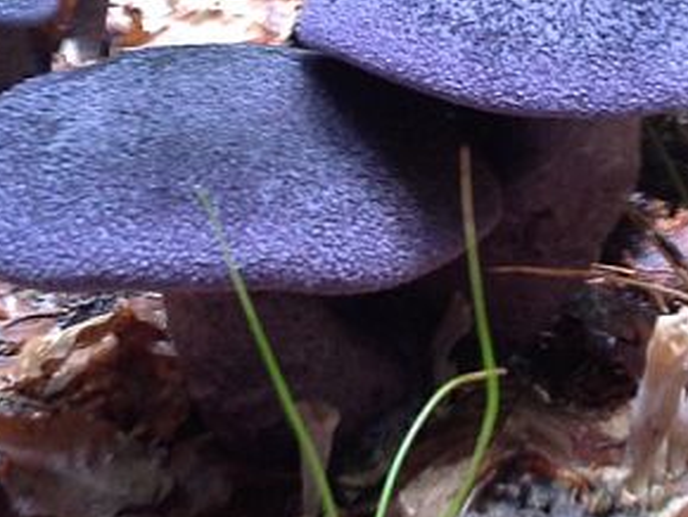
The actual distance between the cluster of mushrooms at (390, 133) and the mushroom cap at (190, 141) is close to 36 millimeters.
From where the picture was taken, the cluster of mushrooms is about 308 millimeters away.
